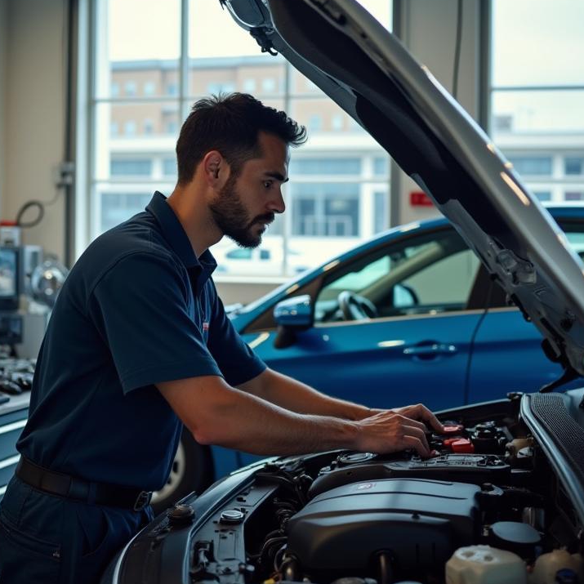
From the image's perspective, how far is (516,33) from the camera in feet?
25.0

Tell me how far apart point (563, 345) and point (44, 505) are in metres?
1.08

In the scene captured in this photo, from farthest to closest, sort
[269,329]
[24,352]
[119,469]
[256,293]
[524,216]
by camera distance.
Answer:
[256,293]
[24,352]
[269,329]
[119,469]
[524,216]

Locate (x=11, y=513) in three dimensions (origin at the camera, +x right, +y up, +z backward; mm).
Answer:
(-554, -438, -1827)

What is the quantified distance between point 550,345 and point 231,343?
30.0 inches

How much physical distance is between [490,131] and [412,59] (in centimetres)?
661

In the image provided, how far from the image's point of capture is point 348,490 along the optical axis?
1608 mm

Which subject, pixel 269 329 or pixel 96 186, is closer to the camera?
pixel 269 329

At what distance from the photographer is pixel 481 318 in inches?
149

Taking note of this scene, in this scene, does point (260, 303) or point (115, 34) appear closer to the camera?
point (260, 303)

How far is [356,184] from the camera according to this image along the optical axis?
822 cm

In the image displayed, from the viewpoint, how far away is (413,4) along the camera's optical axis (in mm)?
7437

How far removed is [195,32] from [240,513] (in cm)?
735

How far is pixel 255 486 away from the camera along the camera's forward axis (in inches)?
75.4

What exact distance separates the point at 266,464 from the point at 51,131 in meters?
7.00

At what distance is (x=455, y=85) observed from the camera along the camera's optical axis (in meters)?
7.42

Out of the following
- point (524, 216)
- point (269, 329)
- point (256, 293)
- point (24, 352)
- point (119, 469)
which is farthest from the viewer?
point (256, 293)

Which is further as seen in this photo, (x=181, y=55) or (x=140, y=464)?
(x=181, y=55)

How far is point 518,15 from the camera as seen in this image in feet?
24.9

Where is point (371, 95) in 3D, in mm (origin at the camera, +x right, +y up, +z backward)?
(133, 328, -1545)

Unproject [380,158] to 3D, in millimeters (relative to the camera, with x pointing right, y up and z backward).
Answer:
(853, 1286, -8917)

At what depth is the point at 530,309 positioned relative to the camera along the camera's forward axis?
186 cm

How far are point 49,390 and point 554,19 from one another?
6786mm
